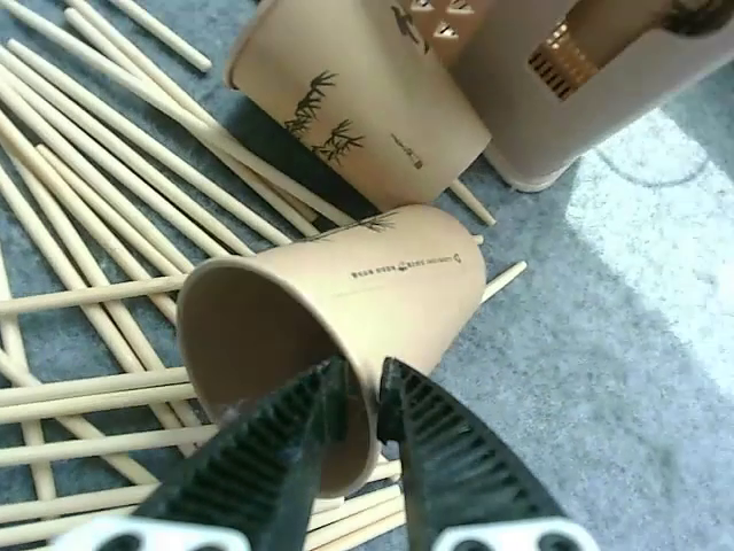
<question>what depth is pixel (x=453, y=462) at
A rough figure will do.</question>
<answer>91 mm</answer>
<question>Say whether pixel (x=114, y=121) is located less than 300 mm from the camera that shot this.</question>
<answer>yes</answer>
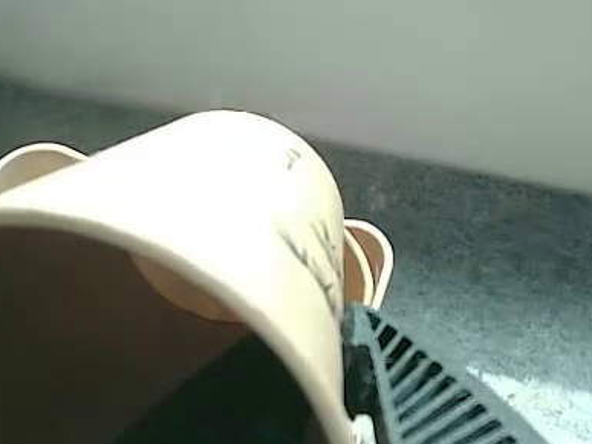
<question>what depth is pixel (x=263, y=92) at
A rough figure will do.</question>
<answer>477 mm</answer>
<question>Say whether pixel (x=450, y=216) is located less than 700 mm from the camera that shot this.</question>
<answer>yes</answer>
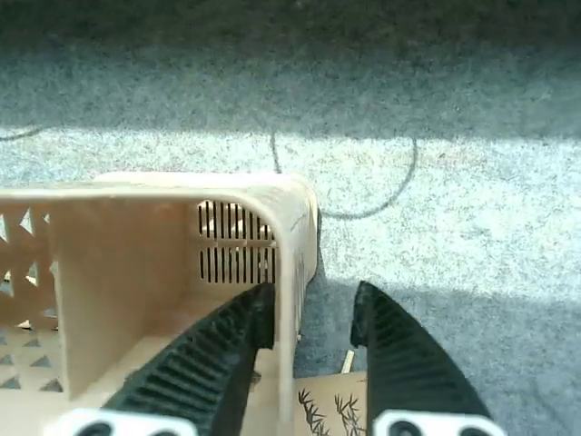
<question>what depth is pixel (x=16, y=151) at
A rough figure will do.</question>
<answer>292 mm</answer>
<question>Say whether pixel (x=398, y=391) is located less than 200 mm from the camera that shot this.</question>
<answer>yes</answer>
